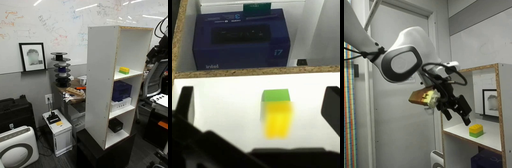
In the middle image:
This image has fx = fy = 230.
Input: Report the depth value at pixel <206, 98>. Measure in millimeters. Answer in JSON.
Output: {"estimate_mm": 322}
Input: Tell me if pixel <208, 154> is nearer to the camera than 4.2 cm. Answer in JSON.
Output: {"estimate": false}
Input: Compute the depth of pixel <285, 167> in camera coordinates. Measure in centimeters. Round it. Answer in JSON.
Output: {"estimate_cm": 9}
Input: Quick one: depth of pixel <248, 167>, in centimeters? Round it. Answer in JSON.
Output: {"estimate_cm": 8}
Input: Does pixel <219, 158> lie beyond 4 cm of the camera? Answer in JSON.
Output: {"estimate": true}
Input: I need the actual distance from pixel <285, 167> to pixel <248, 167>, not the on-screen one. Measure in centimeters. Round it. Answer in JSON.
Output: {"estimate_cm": 2}
